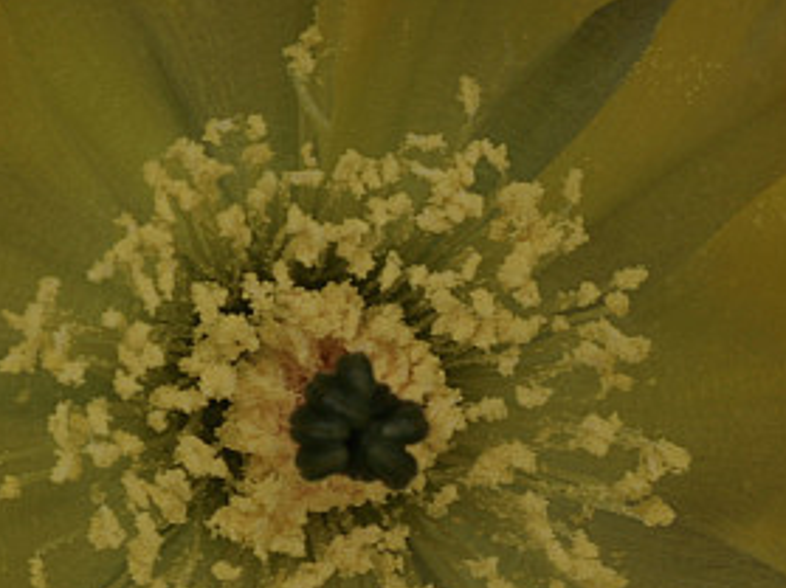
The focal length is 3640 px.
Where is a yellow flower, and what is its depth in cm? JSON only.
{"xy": [314, 322], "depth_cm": 20.2}
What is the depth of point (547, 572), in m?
0.21
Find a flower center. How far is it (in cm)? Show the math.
Pixel: (336, 431)
Edges: (4, 353), (669, 510)
Size in the image = √((669 − 4)² + (510 − 353)²) = 683 px
Physical size ≈ 3.8 cm
Distance from the camera = focal length × physical size ÷ size in the image = 3640 × 3.8 ÷ 683 = 20.3 cm
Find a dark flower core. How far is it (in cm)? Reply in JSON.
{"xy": [356, 426], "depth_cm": 19.9}
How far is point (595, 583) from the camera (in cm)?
20.1
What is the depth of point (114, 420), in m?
0.20
